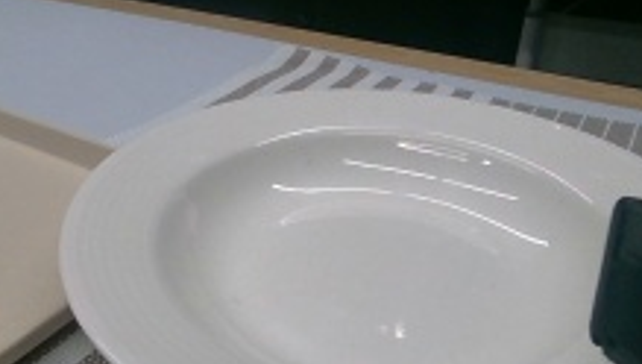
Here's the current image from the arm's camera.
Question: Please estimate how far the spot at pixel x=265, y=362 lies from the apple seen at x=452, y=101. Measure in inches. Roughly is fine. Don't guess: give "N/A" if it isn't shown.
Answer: N/A

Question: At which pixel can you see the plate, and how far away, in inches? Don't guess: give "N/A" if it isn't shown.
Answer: x=367, y=268, 9 inches

